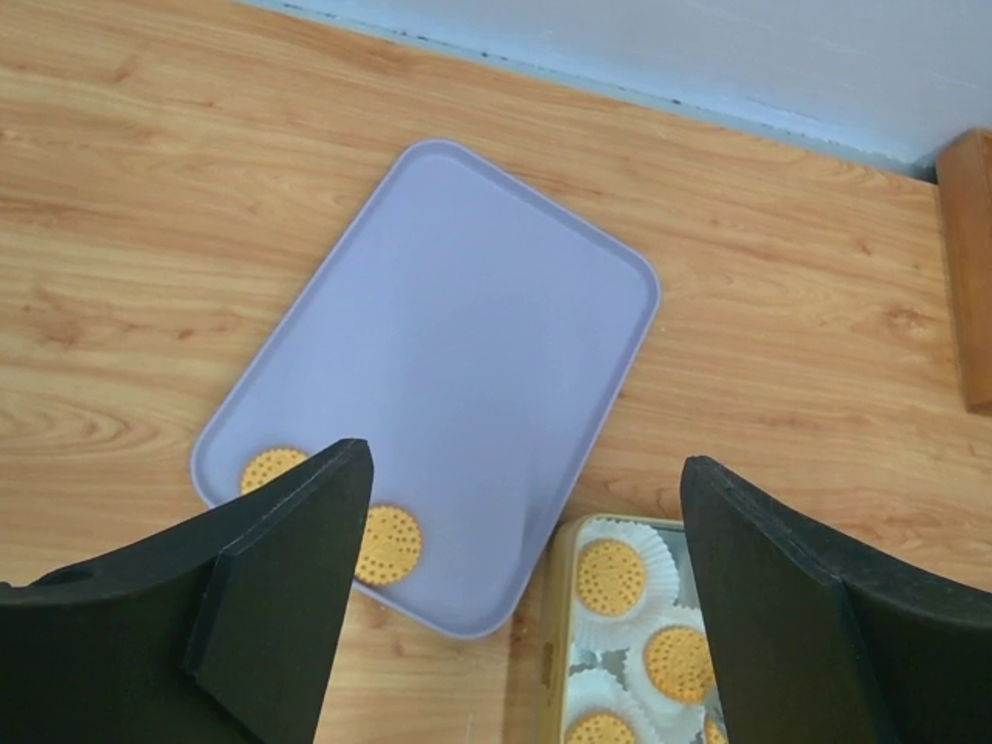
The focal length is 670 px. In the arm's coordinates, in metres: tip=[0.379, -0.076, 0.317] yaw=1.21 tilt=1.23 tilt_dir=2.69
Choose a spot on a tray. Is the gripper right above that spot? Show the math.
Tray: at (448, 352)
Going straight down, the gripper lands at: (410, 561)
Error right in the picture ≈ 0.015 m
Error up in the picture ≈ 0.140 m
Picture right, in the arm's axes = (cos(yaw), sin(yaw)) = (cos(1.21), sin(1.21)) = (0.353, 0.936)
Picture up, in the arm's axes = (-sin(yaw), cos(yaw)) = (-0.936, 0.353)
Move = error right × picture right + error up × picture up = 0.015 × (0.353, 0.936) + 0.140 × (-0.936, 0.353) = (-0.126, 0.063) m
Goal = tip + move = (0.379, -0.076) + (-0.126, 0.063) = (0.253, -0.013) m
Distance to move = √((-0.126)² + 0.063²) = 0.141 m
Lined up (within 0.02 m)? 0.141 ≥ 0.02, so no
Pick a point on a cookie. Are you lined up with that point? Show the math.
Cookie: at (392, 535)
Going straight down, the gripper lands at: (410, 561)
Error right in the picture ≈ -0.012 m
Error up in the picture ≈ 0.015 m
Picture right, in the arm's axes = (cos(yaw), sin(yaw)) = (cos(1.21), sin(1.21)) = (0.353, 0.936)
Picture up, in the arm's axes = (-sin(yaw), cos(yaw)) = (-0.936, 0.353)
Move = error right × picture right + error up × picture up = -0.012 × (0.353, 0.936) + 0.015 × (-0.936, 0.353) = (-0.018, -0.006) m
Goal = tip + move = (0.379, -0.076) + (-0.018, -0.006) = (0.361, -0.082) m
Distance to move = √((-0.018)² + (-0.006)²) = 0.019 m
Lined up (within 0.02 m)? 0.019 < 0.02, so yes
